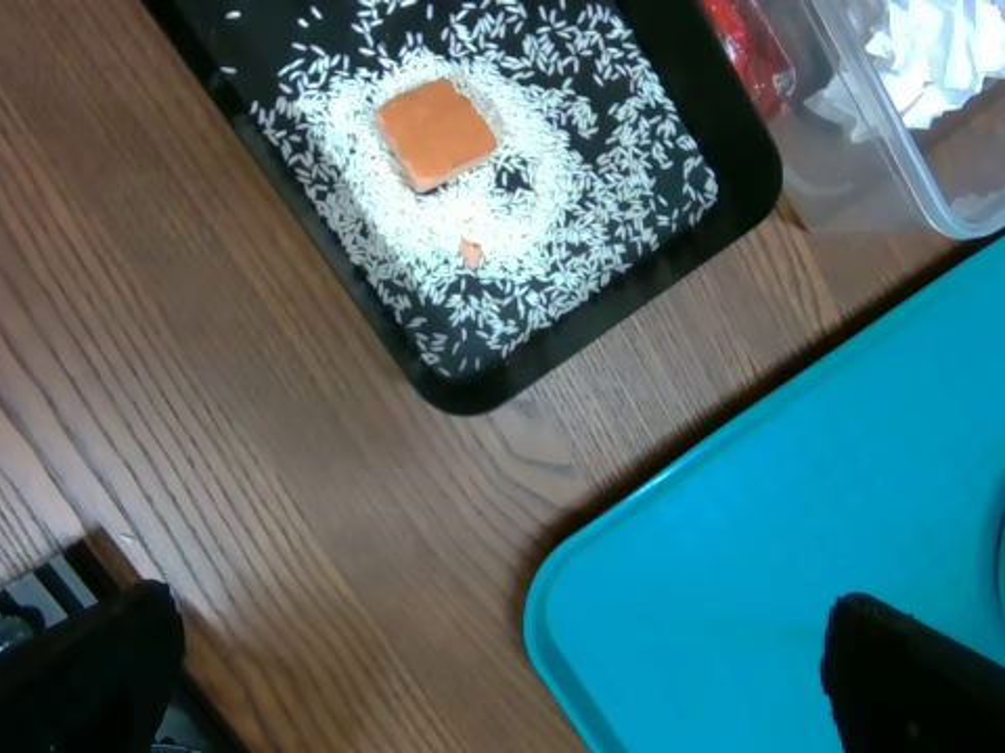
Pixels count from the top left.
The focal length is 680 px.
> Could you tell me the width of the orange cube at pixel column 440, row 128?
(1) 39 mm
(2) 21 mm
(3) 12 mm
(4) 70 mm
(1)
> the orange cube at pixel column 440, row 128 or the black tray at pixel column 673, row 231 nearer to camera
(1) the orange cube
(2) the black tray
(1)
